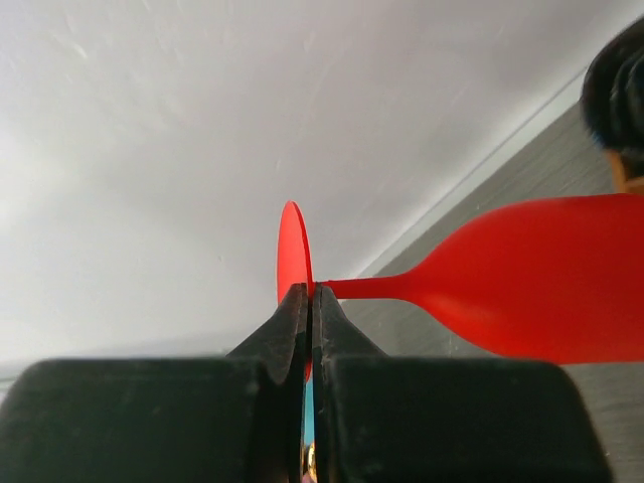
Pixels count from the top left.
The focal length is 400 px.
> What's the z-distance of point [625, 86] from the camera (millimetres)? Leave out the unit.
242
> Quick one: depth of point [135, 160] (millimetres)? Leave out the unit.
336
> What's the depth of point [342, 60] in this frame (millimetres)? Leave out the unit.
288
> How much distance separates the camera from point [82, 301] (millimetres)? Leave out the unit.
555
> Of point [479, 287] and point [259, 120], which is a longer way from the camera?
point [259, 120]
> Could you check if point [555, 157] is closer to the camera than 800 millimetres? Reply YES or NO.
YES.
> Judging from the image, how far is point [342, 60] from point [259, 120] (millimetres)? Leave out the unit.
82
